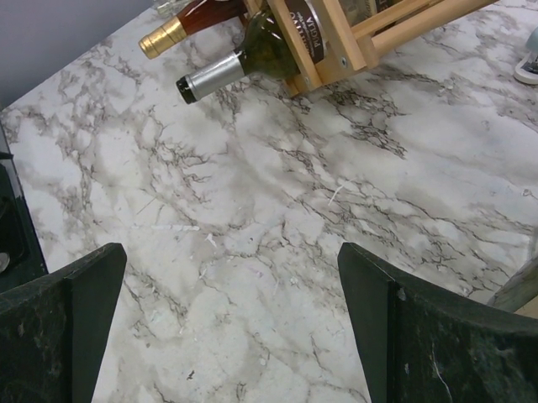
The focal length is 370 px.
- Keeping the green wine bottle at pixel (262, 56) visible while masking the gold cap at pixel (168, 35), from which side of the image should a card slide in: left or right?
= left
- If the gold cap at pixel (168, 35) were nudged slightly to the left from the camera's view, would the gold cap at pixel (168, 35) and the green wine bottle at pixel (262, 56) end up further apart or closer together?
= further apart
- Would swinging the camera left bring the wine rack at pixel (361, 42) closer to the middle of the image?
= no
